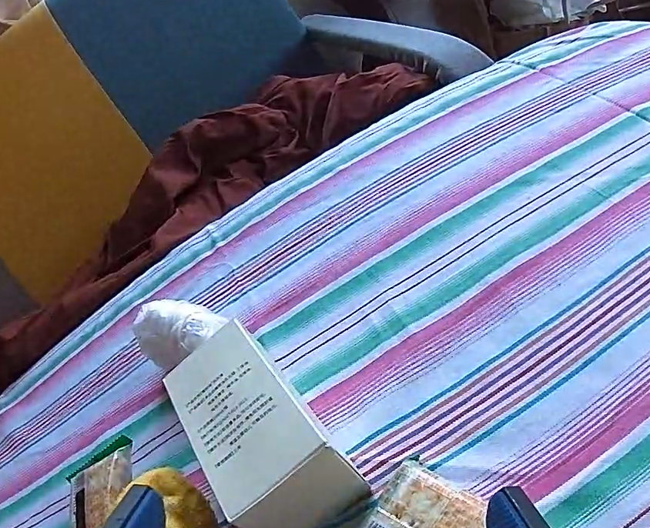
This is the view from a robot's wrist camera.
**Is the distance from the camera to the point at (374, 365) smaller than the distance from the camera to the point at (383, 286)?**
yes

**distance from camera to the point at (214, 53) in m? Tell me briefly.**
The range from the camera to the point at (214, 53) is 0.820 m.

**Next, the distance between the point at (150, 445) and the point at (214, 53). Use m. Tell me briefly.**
distance from the point at (150, 445) to the point at (214, 53) is roughly 0.761 m

